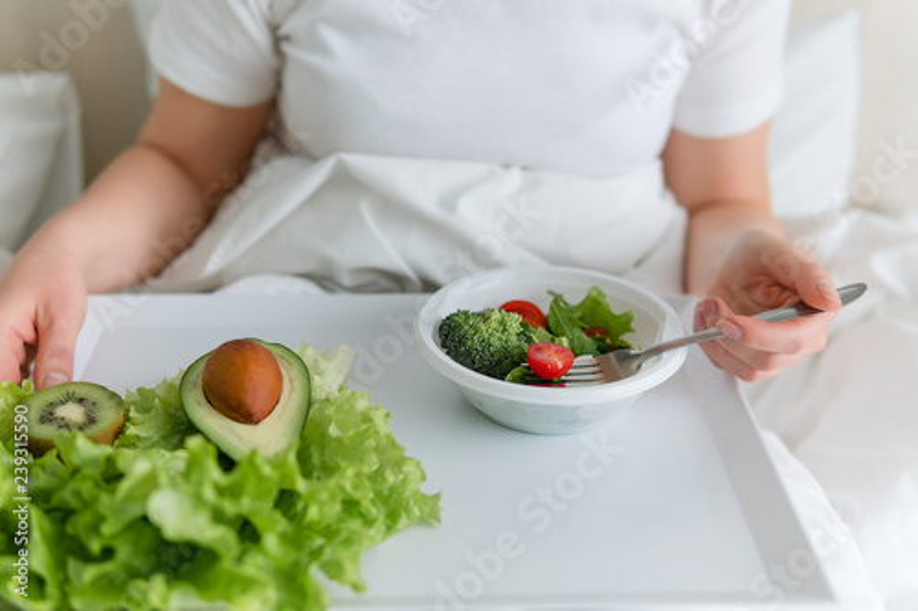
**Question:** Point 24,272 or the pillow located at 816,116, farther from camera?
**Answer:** pillow located at 816,116

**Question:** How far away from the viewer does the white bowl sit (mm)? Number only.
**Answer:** 690

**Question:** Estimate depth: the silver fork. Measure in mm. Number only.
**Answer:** 730

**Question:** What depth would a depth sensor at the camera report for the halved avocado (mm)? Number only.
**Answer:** 670

